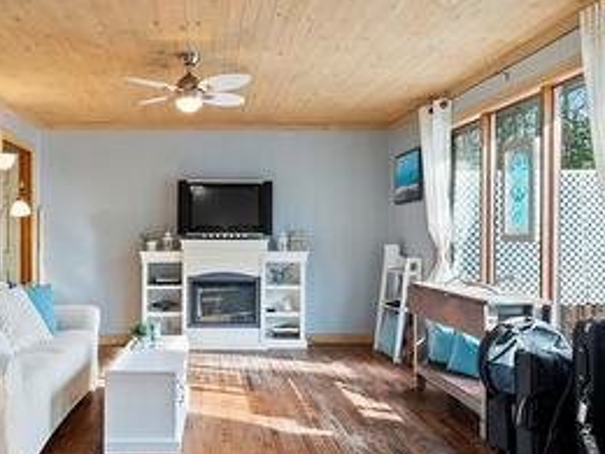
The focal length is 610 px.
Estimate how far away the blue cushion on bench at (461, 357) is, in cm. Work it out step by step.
Edge pixels: (463, 332), (463, 375)
Physical size ≈ 30.6 cm
Size in pixels = 375 − 332 = 43 px
Depth = focal length × physical size / size in pixels = 610 × 30.6 / 43 = 434.1 cm
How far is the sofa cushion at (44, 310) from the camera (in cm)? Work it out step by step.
Edge pixels: (36, 283), (55, 332)
Physical size ≈ 40.4 cm
Size in pixels = √((55 − 36)² + (332 − 283)²) = 53 px
Depth = focal length × physical size / size in pixels = 610 × 40.4 / 53 = 465.0 cm
